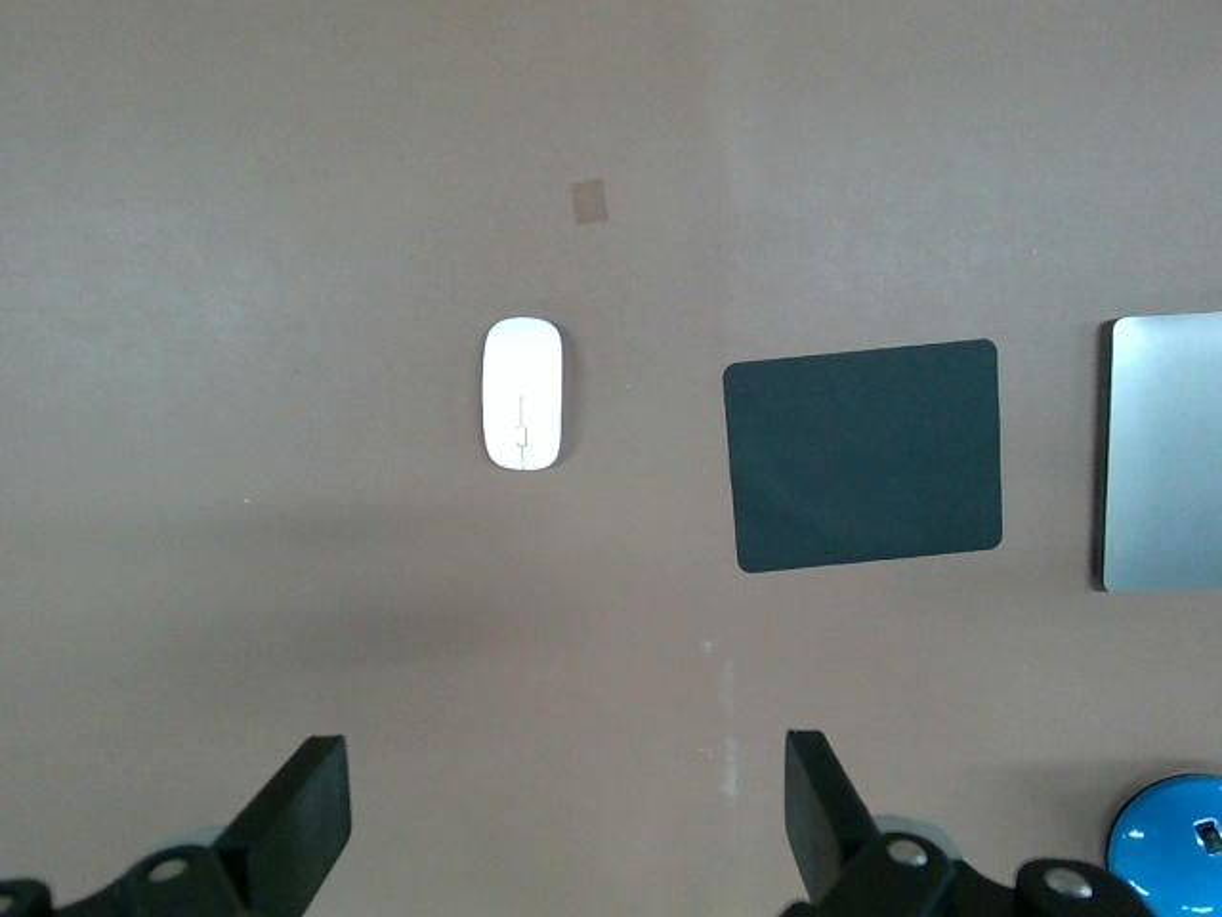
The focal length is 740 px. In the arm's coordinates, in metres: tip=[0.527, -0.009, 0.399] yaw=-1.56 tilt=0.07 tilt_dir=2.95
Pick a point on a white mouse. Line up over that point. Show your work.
White mouse: at (524, 354)
Where the gripper would land: (610, 467)
Offset right in the image ≈ -0.061 m
Offset up in the image ≈ 0.088 m
Image right, in the arm's axes = (cos(yaw), sin(yaw)) = (cos(-1.56), sin(-1.56)) = (0.011, -1.000)
Image up, in the arm's axes = (-sin(yaw), cos(yaw)) = (1.000, 0.011)
Move = offset right * image right + offset up * image up = -0.061 * (0.011, -1.000) + 0.088 * (1.000, 0.011) = (0.087, 0.062) m
Target = tip + move = (0.527, -0.009) + (0.087, 0.062) = (0.614, 0.053) m
Length of the move = sqrt(0.087^2 + 0.062^2) = 0.107 m
Lined up to begin with (within 0.02 m)? 0.107 >= 0.02, so no
